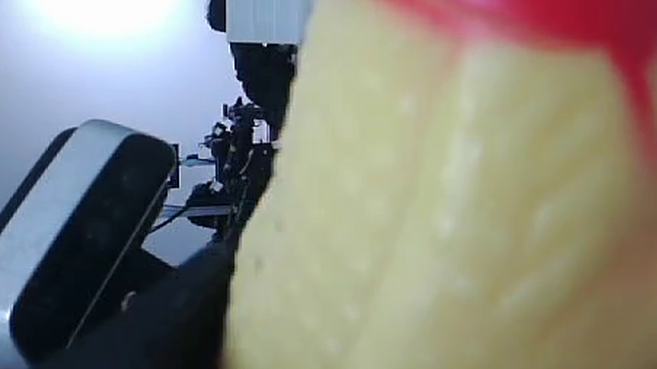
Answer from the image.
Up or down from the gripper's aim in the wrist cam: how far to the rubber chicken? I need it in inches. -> 1.5 up
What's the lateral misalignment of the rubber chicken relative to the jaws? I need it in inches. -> 0.4 right
